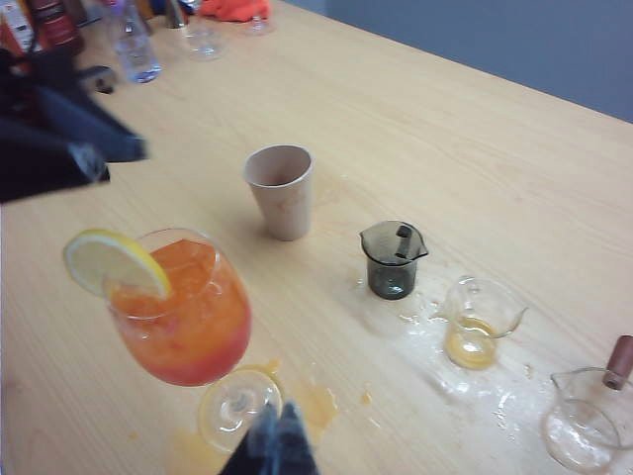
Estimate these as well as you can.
Give me the range from the camera to pixel [516, 358]. Reply in plain English.
Looks like 40.5 centimeters.
Give me the range from the camera to pixel [76, 218]. Reply in plain English.
Looks like 59.1 centimeters.
Give me the range from the camera to pixel [210, 454]. Reply in plain English.
Looks like 37.3 centimeters.
Give me the range from the camera to pixel [468, 181]. Reply in plain English.
Looks like 56.9 centimeters.
Give me the range from the camera to pixel [245, 287]. Reply in plain English.
Looks like 48.8 centimeters.
Give me the range from the camera to pixel [406, 250]. Reply in plain English.
Looks like 44.9 centimeters.
How far are pixel [516, 358] and pixel [245, 287] from each other? Reply in plain English.
About 27.6 centimeters apart.
